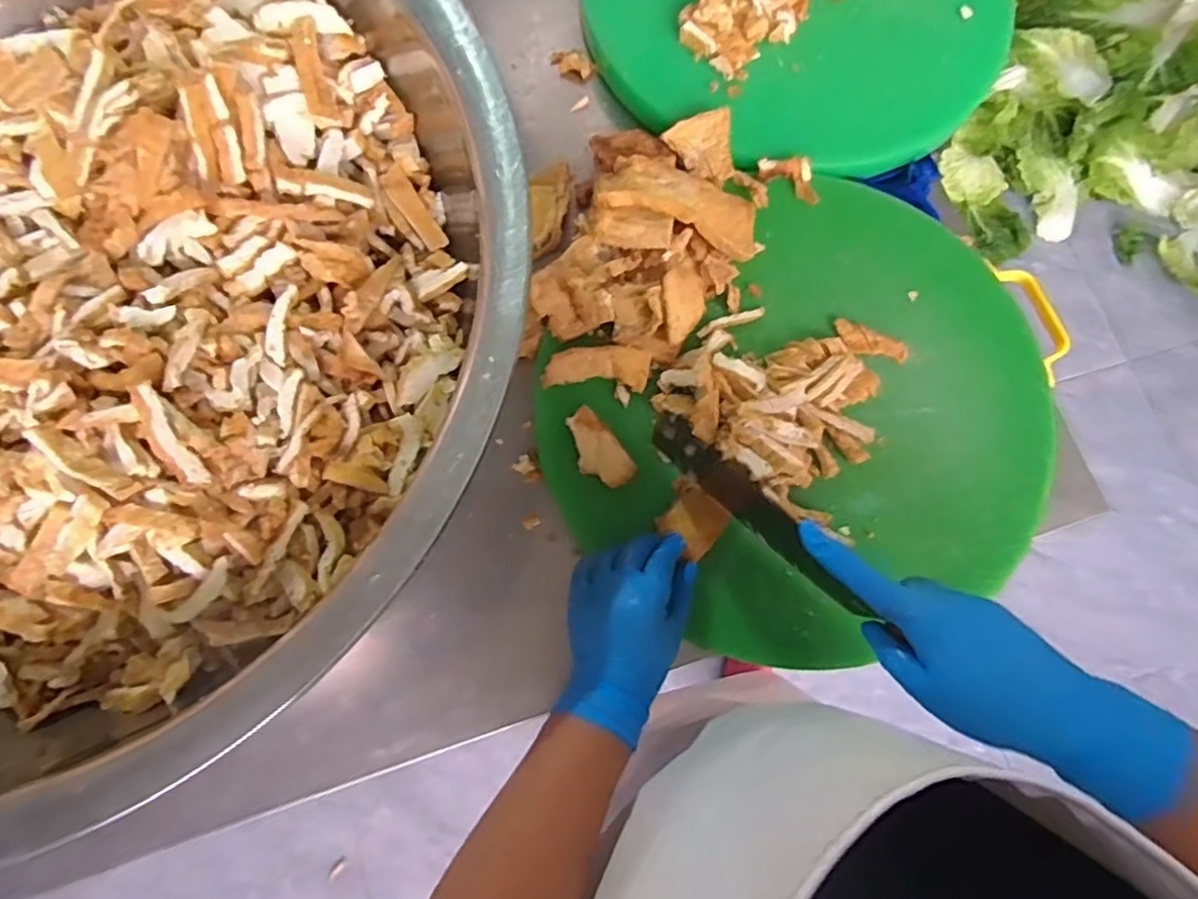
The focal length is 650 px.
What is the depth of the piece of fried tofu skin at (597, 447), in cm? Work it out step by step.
Endpoints: (569, 416), (622, 485)
Physical size ≈ 6.8 cm
Size in pixels = √((622 − 569)² + (485 − 416)²) = 87 px
Distance = focal length × physical size / size in pixels = 650 × 6.8 / 87 = 50.8 cm
